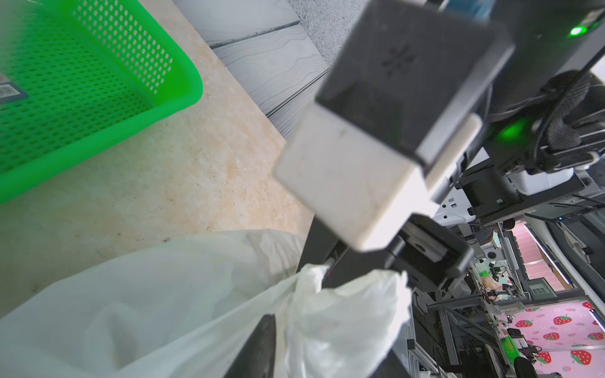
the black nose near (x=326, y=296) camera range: Can't see any black nose
